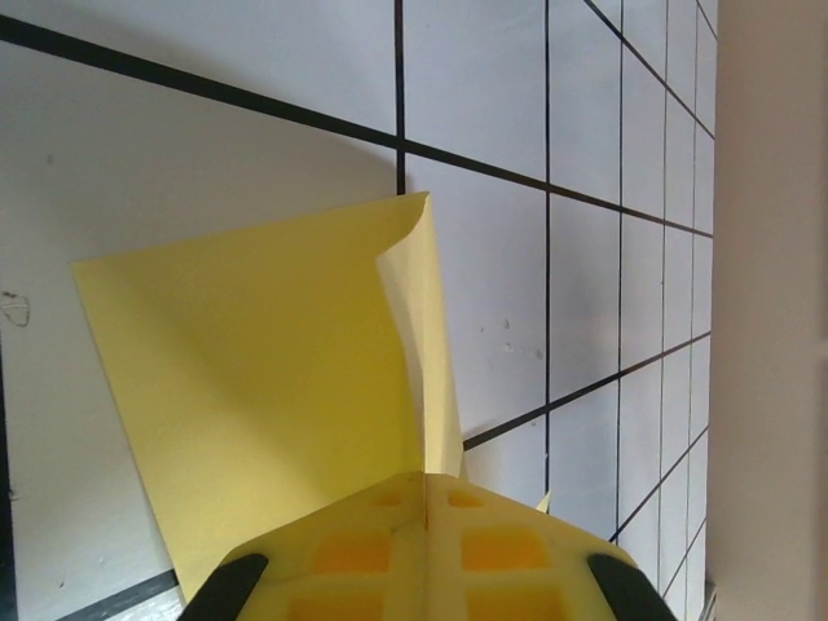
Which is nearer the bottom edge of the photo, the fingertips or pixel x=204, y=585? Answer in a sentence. Pixel x=204, y=585 is closer to the bottom edge than the fingertips.
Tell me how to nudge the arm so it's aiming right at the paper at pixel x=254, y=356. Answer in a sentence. Shift 3.7 cm to the left and 1.2 cm up.
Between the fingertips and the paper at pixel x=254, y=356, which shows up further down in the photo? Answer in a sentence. In the photo, the fingertips appear further down.
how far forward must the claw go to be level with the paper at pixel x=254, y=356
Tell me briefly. Something like 3.0 cm.
